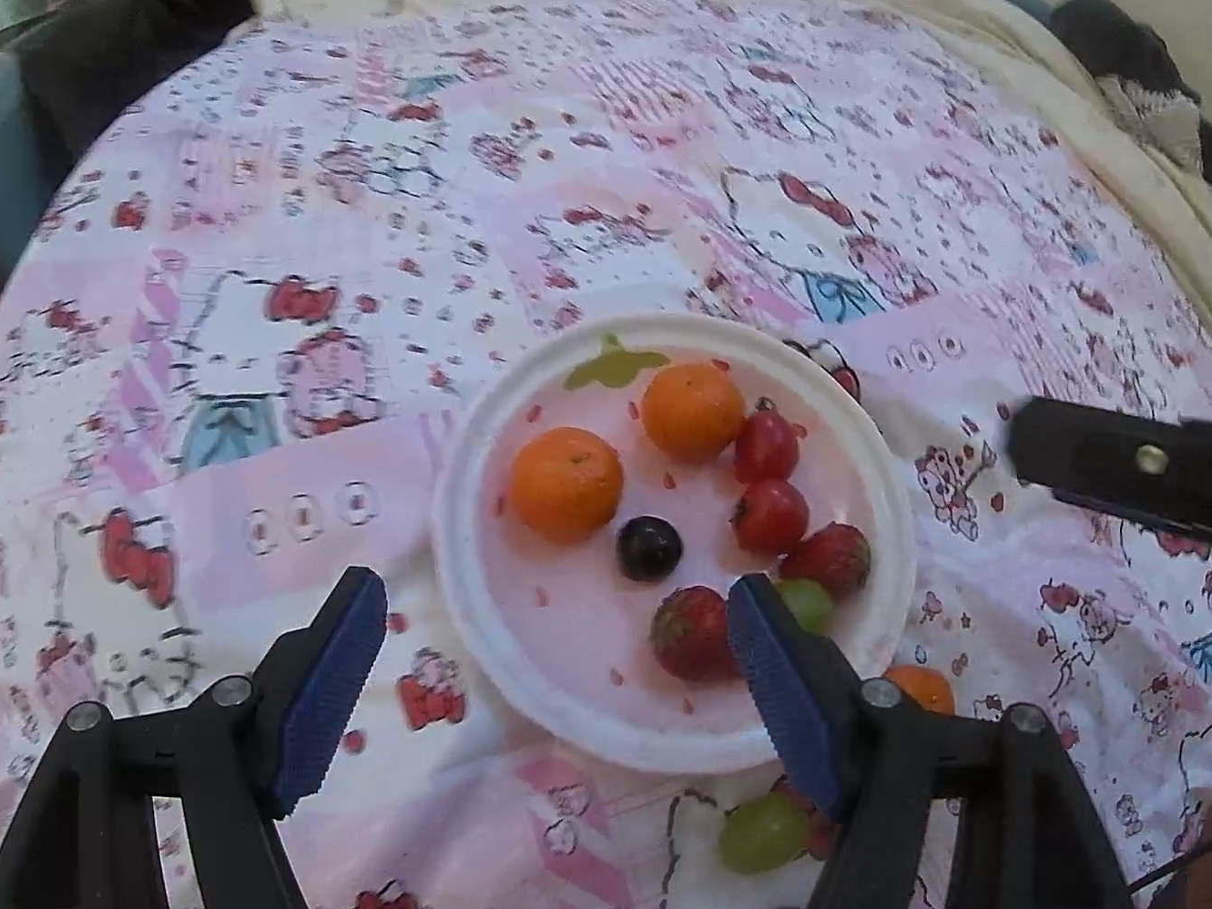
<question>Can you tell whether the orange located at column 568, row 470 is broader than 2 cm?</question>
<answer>yes</answer>
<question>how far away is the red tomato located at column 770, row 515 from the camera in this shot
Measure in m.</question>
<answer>0.209</answer>
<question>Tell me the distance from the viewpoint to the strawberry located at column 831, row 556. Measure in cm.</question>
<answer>19.8</answer>
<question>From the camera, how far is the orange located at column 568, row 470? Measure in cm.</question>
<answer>20.5</answer>
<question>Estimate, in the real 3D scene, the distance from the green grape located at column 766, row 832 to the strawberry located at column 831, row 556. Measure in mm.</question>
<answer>109</answer>
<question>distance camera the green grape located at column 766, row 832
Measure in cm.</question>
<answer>14.5</answer>
